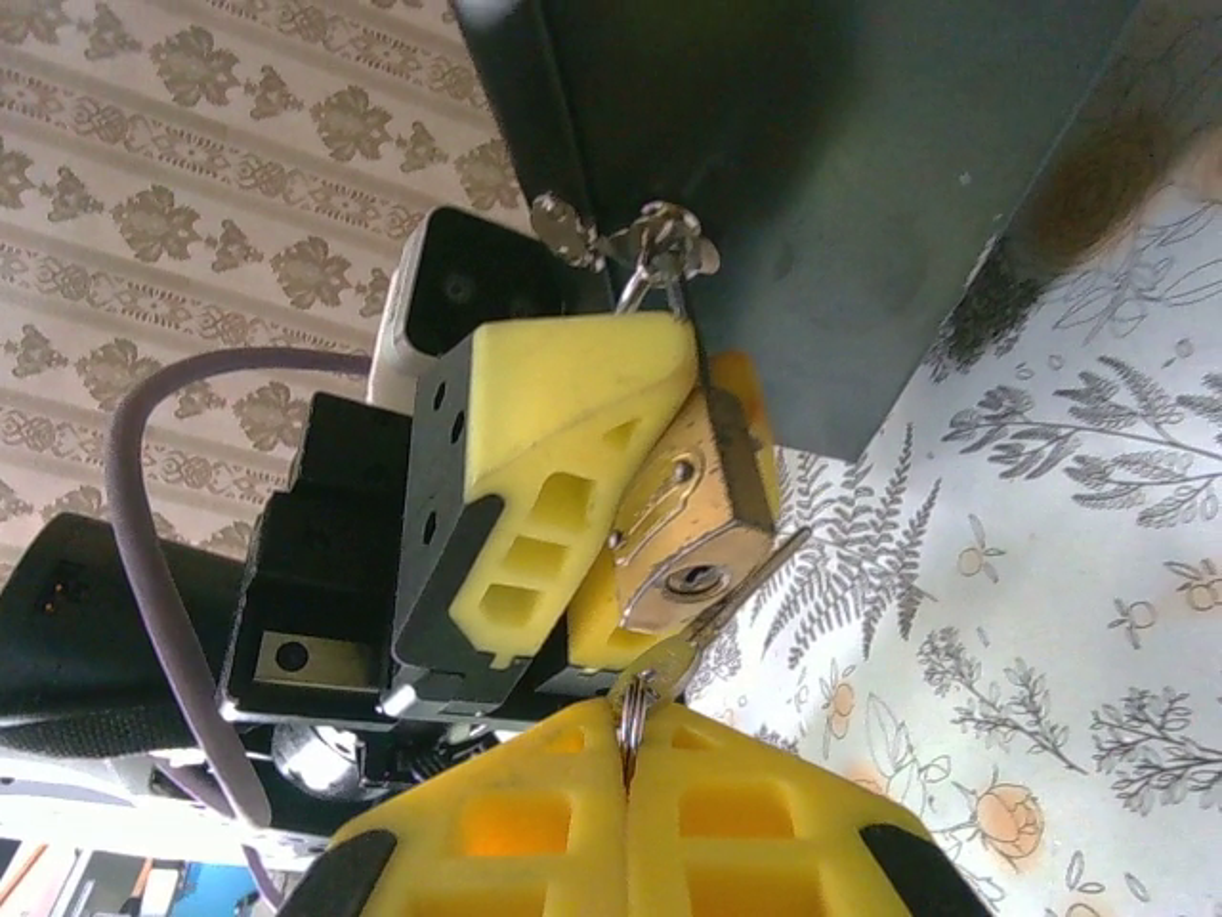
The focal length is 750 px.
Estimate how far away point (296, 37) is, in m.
0.662
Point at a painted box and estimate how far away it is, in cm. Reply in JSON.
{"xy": [898, 172], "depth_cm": 11.8}
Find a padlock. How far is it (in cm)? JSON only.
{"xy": [697, 505], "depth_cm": 10.0}
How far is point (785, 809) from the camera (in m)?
0.069
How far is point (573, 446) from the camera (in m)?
0.110
